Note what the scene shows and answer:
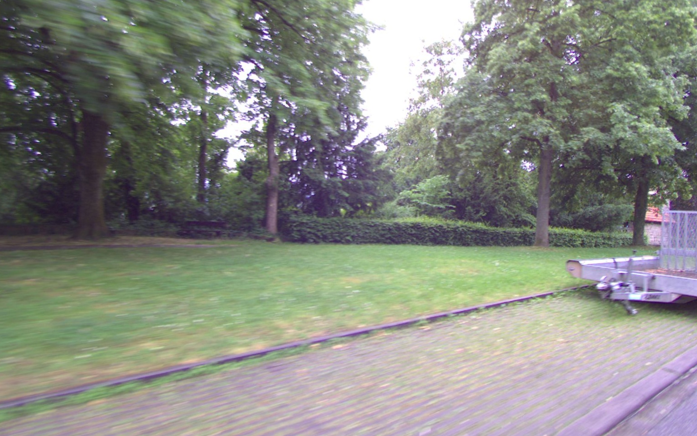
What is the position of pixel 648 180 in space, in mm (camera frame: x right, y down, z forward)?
(14161, -1704, 21062)

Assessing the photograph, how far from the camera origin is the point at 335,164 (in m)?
21.7

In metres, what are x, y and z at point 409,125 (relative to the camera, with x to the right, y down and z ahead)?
(4.11, -5.93, 30.14)

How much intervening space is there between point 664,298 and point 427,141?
22851mm

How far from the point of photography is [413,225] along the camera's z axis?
22530mm

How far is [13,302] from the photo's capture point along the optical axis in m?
5.09

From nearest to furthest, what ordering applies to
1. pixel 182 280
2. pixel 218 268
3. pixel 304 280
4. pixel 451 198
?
pixel 182 280 → pixel 304 280 → pixel 218 268 → pixel 451 198

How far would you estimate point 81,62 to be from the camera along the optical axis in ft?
11.7

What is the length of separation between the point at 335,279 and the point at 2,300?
14.2 ft

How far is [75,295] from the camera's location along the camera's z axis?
5.46m

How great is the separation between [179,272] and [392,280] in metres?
3.45

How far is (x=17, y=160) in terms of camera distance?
19717 mm

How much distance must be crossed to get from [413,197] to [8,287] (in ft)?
71.8

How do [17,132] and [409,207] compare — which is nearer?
[17,132]

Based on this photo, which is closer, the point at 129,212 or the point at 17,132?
the point at 17,132

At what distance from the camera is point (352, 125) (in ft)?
71.7

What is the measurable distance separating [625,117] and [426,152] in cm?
1832

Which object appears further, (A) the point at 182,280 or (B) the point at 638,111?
(B) the point at 638,111

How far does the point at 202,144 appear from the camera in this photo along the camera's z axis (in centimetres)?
2305

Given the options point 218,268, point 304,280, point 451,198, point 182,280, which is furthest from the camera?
point 451,198

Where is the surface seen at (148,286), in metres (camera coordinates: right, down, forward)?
(-2.66, 0.88, 6.14)

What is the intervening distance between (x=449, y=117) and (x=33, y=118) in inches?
593

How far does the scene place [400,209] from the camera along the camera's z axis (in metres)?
24.7
